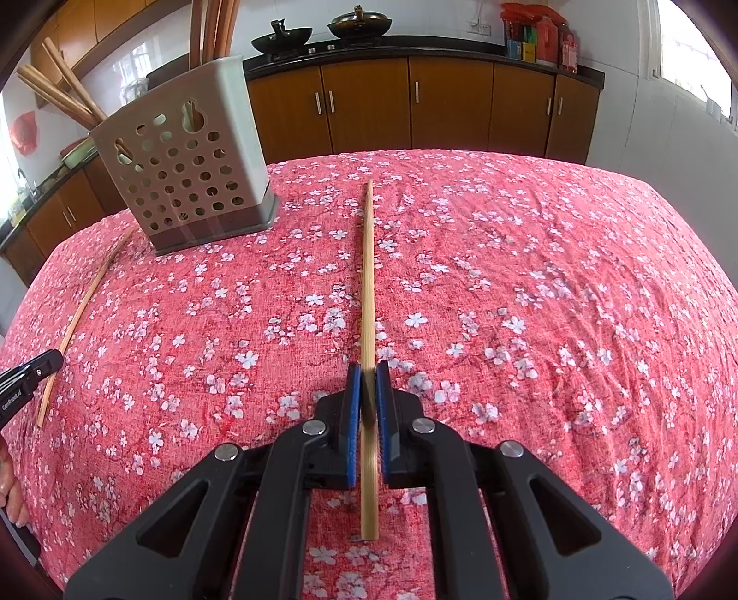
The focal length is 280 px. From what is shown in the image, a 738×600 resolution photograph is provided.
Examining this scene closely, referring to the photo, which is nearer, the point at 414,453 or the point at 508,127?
the point at 414,453

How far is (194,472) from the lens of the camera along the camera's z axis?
5.5cm

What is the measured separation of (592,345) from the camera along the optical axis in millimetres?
128

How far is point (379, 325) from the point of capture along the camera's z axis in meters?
0.153

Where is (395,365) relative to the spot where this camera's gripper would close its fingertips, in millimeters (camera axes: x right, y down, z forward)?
(12, -4, 8)

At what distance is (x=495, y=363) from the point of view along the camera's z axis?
13.1 cm

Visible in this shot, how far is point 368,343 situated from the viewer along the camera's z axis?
0.138 m

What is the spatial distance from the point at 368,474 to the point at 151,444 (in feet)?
0.400

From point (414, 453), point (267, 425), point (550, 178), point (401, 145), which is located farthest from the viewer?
point (401, 145)

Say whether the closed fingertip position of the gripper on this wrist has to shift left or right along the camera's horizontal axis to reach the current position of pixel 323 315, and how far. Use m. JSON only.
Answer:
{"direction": "left", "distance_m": 0.027}

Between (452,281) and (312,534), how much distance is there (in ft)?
0.512

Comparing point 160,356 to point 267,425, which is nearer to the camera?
point 267,425

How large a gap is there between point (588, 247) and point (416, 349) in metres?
0.184

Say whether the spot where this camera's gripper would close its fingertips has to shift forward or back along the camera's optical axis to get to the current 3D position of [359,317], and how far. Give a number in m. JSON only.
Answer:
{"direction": "forward", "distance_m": 0.028}

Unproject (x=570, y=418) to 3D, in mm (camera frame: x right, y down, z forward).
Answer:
(100, 58, 105)

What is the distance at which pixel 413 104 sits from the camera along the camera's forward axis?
108.4 centimetres

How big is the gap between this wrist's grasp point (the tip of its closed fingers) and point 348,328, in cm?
3.4

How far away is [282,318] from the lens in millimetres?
161

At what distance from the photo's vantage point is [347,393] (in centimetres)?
9.8

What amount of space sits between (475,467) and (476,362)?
0.073m

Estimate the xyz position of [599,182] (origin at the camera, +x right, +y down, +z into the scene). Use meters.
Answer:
(0.326, -0.166, 0.277)

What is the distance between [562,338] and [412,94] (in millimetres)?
1326

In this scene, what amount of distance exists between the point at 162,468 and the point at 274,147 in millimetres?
1401

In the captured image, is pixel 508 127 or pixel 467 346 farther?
pixel 508 127

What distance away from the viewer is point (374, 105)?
1.084m

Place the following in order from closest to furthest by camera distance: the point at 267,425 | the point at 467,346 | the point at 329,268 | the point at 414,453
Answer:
the point at 414,453
the point at 267,425
the point at 467,346
the point at 329,268

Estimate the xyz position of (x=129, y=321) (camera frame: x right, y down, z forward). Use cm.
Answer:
(-19.3, 1.7, 17.0)
